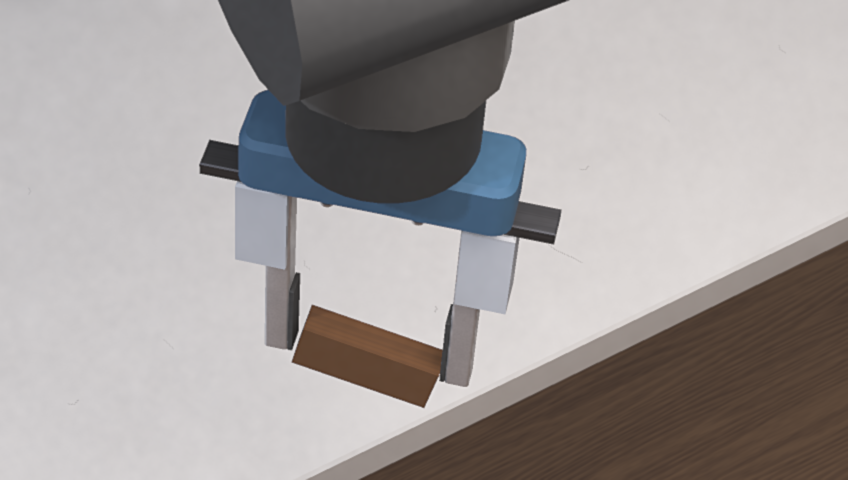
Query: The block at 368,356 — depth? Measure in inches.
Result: About 34 in.
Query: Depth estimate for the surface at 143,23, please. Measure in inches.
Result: About 50 in.
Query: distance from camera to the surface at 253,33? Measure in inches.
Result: About 28 in.
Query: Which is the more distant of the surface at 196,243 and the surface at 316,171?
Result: The surface at 196,243.
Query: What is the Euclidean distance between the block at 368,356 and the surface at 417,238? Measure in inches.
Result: About 12 in.
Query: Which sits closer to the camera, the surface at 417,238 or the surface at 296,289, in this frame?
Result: The surface at 296,289.
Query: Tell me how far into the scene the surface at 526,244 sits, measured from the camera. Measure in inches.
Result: About 46 in.
